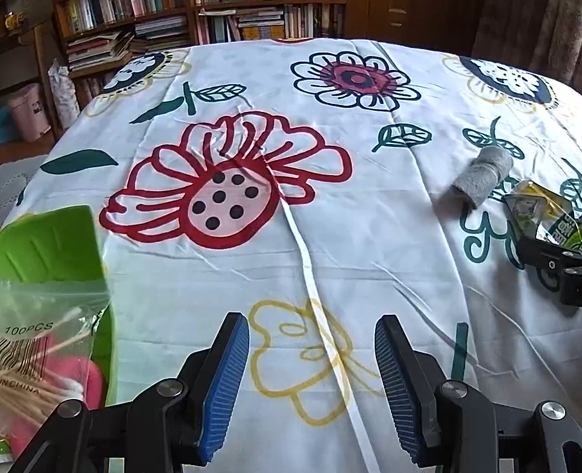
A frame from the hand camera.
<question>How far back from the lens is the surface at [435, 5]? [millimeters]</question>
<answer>Seen from the camera, the surface at [435, 5] lies at a depth of 1547 mm.</answer>
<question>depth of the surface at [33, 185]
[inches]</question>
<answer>The distance from the camera to the surface at [33, 185] is 11.1 in.</answer>
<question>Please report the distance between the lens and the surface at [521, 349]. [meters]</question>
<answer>The surface at [521, 349] appears at a camera distance of 0.172 m.</answer>
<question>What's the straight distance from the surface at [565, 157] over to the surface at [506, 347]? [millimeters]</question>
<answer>As the crow flies, the surface at [565, 157] to the surface at [506, 347] is 263 mm.</answer>
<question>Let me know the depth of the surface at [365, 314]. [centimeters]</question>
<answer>The camera sees the surface at [365, 314] at a depth of 19.7 cm.</answer>
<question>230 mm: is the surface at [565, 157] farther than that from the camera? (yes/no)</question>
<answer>yes</answer>
